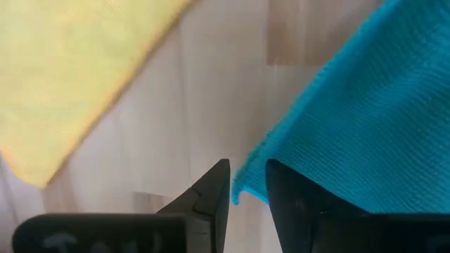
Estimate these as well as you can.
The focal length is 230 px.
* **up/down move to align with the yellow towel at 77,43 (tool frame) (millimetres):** up: 56
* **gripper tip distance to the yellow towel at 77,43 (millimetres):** 120
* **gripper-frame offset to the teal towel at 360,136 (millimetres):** right: 47, up: 18, back: 6
